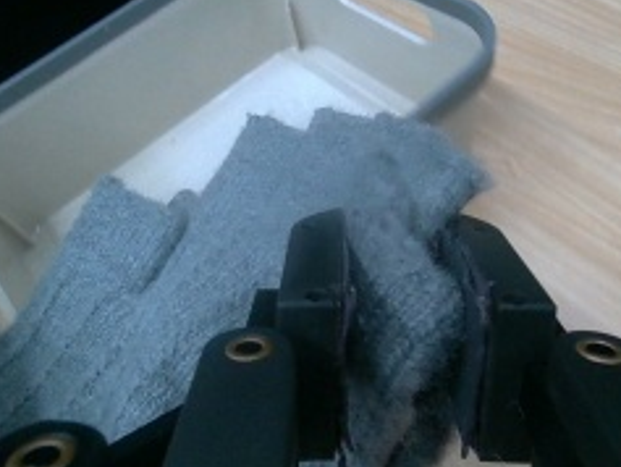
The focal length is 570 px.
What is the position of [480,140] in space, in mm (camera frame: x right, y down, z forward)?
(104, -57, 343)

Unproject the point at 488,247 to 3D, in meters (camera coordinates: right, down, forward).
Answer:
(0.028, 0.002, 0.089)

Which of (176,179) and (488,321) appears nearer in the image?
(488,321)

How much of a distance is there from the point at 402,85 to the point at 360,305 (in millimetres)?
293

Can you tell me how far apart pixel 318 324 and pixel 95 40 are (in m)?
0.312

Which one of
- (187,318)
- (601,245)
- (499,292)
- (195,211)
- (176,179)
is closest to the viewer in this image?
(499,292)

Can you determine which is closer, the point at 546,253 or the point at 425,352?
the point at 425,352

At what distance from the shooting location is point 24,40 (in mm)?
895

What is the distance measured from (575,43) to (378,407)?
0.364 m

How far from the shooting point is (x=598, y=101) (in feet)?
1.122

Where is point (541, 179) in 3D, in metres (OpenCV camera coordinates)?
(0.132, -0.031, 0.319)

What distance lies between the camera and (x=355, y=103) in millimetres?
375

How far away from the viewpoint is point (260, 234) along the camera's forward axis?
4.77 inches

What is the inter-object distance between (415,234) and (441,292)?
1.4 cm

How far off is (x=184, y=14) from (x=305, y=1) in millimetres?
81

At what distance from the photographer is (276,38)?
1.340 feet

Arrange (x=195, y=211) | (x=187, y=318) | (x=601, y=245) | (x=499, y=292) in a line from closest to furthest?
(x=499, y=292) < (x=187, y=318) < (x=195, y=211) < (x=601, y=245)

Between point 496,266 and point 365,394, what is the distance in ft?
0.094

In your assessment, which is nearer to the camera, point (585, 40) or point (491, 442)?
point (491, 442)

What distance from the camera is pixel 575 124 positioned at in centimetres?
33.6

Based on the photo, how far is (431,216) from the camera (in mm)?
100

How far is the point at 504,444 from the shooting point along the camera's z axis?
0.258ft

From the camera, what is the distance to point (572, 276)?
284mm
